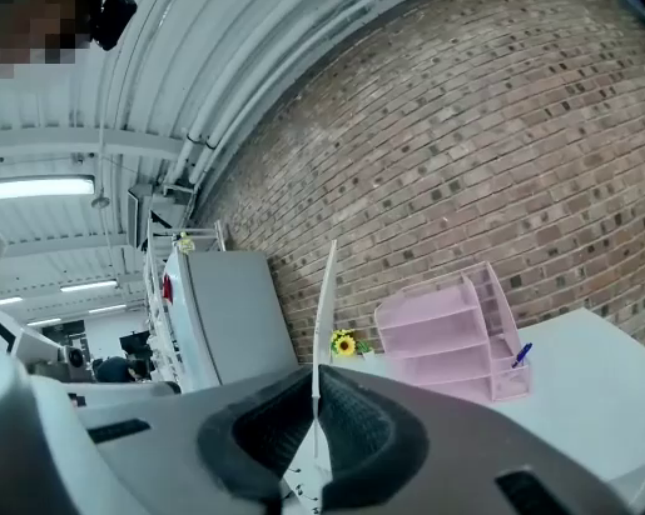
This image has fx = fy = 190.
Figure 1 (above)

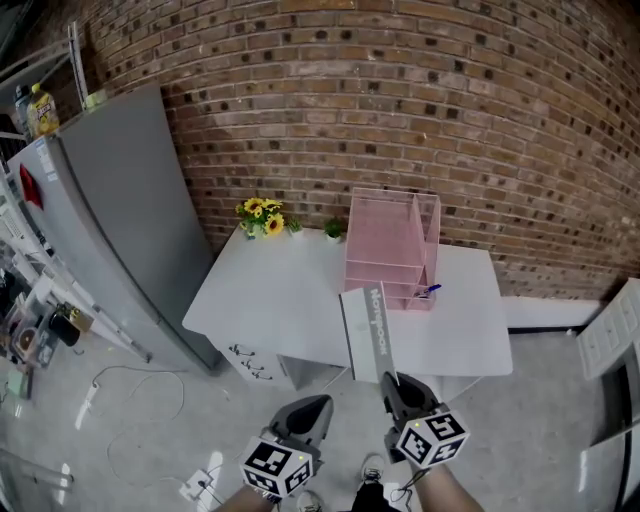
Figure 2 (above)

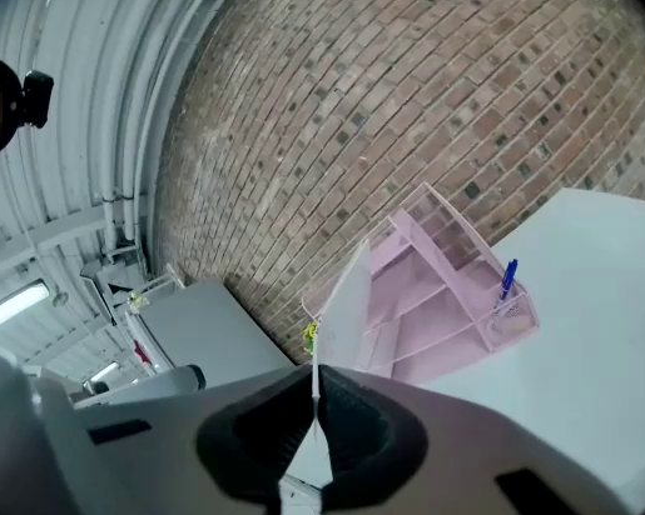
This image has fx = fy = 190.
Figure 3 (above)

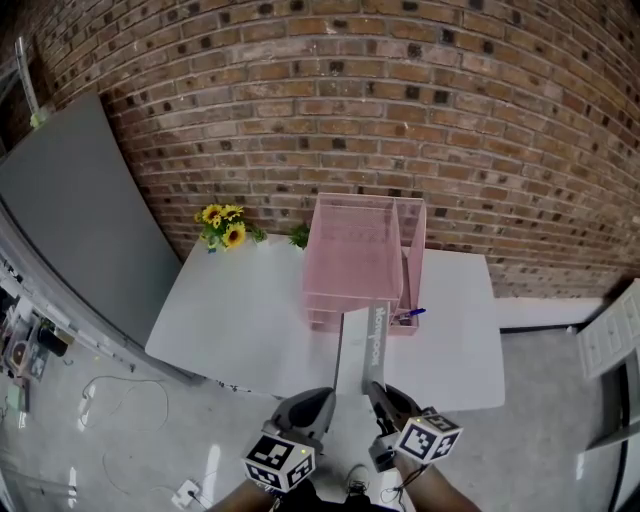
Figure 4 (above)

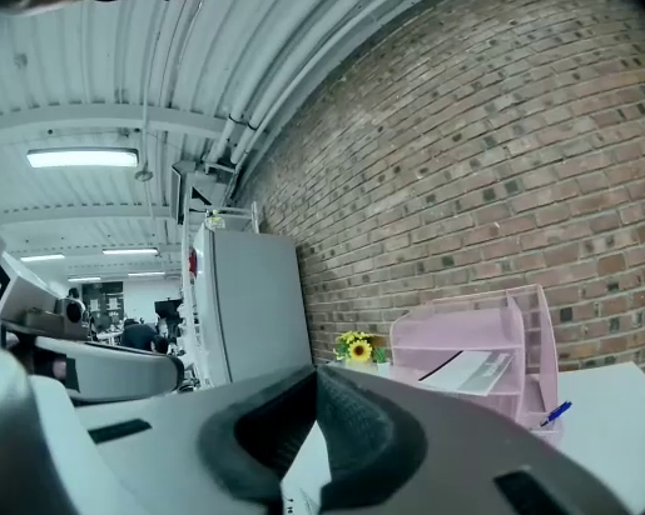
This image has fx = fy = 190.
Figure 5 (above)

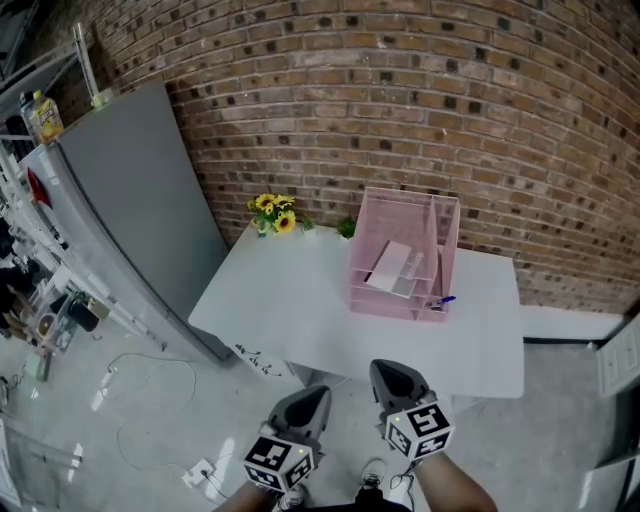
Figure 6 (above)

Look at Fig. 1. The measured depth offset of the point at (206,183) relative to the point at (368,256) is one hundred seven centimetres.
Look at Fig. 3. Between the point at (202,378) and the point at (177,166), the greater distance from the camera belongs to the point at (177,166).
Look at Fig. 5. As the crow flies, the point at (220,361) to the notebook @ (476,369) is ninety-one centimetres.
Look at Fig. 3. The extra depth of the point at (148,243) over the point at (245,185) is eighty-six centimetres.
